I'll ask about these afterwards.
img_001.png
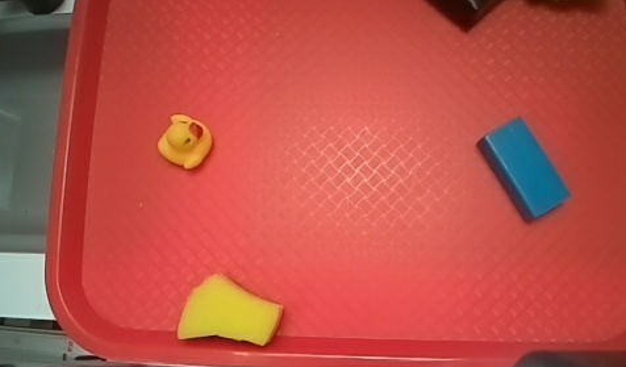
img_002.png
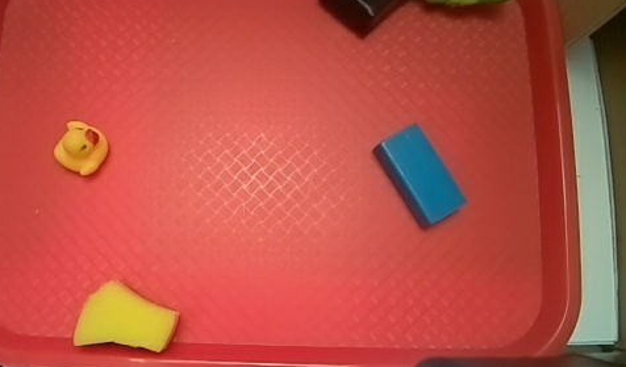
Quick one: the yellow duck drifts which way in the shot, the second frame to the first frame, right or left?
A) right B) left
A
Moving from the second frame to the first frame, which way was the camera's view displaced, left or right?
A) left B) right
A
